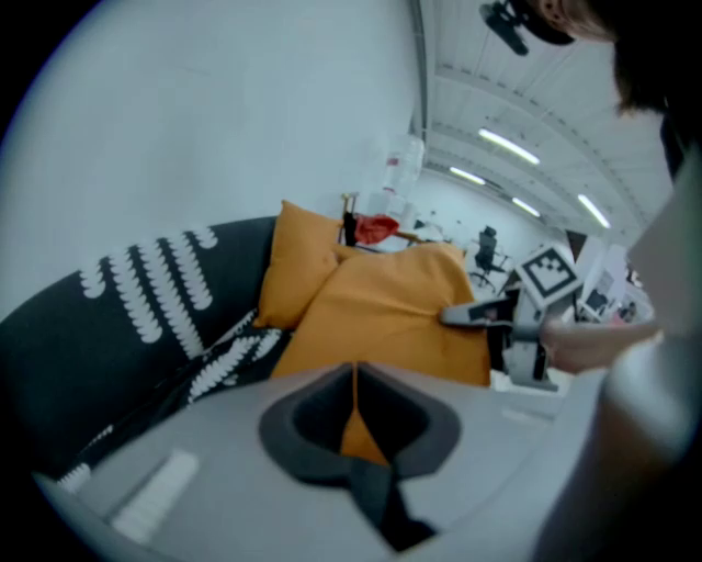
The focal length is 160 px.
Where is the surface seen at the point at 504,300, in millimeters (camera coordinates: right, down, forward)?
(185, 23, 157)

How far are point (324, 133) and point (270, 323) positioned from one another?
75.2 centimetres

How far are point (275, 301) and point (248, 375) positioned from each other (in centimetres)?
18.8

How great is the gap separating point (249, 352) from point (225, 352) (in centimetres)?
5.6

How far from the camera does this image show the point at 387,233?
71.5 centimetres

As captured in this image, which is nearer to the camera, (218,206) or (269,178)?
(218,206)

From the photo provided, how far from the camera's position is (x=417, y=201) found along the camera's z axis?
471.4 cm

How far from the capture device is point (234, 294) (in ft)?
1.224

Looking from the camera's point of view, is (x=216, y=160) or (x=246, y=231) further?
(x=246, y=231)

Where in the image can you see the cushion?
(384, 313)

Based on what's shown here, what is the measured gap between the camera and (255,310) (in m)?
0.449

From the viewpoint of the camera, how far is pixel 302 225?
1.397 ft

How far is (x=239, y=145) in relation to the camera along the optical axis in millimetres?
300

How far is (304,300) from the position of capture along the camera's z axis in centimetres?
41.1

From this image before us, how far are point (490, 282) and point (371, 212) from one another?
2715 millimetres

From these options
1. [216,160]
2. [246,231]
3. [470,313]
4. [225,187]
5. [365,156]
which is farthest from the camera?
[365,156]

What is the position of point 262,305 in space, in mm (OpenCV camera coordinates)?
(-232, 64, 396)

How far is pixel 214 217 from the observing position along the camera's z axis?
0.333m
